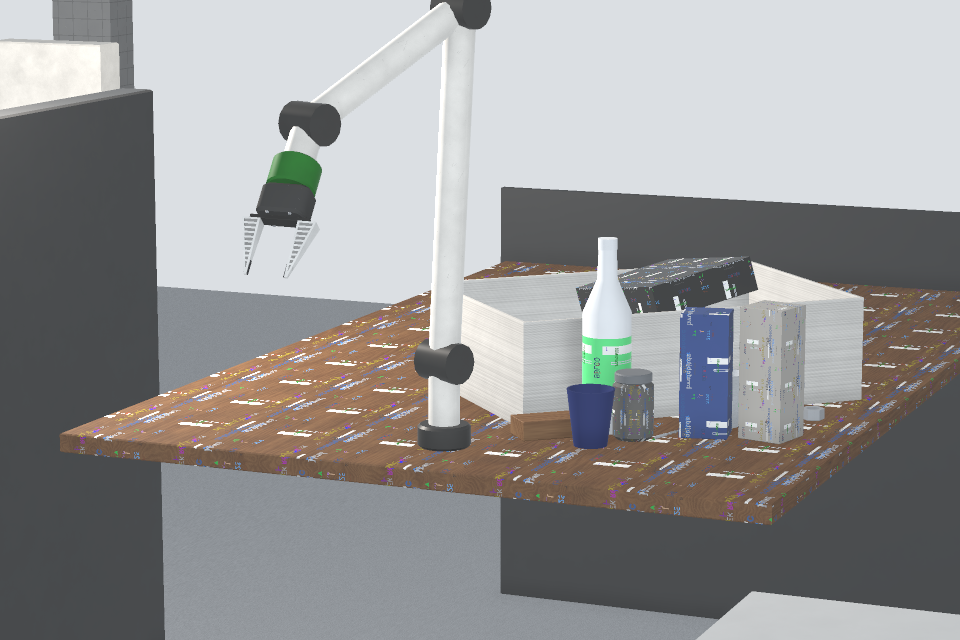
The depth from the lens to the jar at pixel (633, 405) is 4.14 meters.
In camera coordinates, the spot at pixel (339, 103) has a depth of 3.94 meters.
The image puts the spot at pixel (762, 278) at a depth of 4.75 meters.
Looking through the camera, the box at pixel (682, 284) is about 4.36 meters away.
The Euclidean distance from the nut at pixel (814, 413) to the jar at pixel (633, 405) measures 0.34 meters.
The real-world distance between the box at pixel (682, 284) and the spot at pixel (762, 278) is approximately 0.42 meters.
